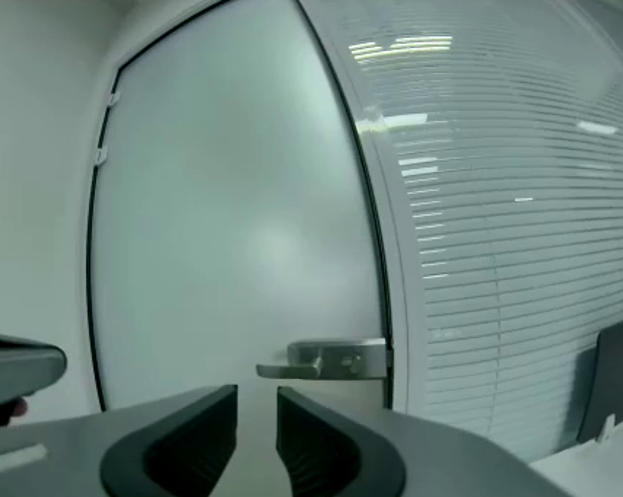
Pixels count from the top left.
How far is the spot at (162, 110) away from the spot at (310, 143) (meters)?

0.528

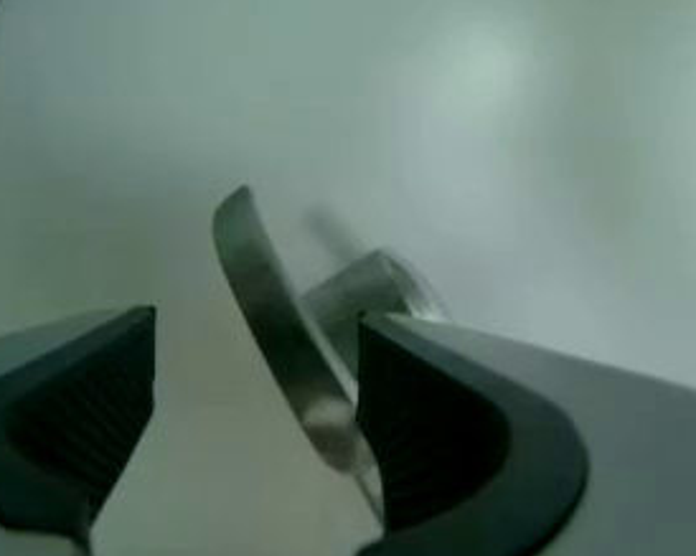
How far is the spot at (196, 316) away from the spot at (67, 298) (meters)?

0.142

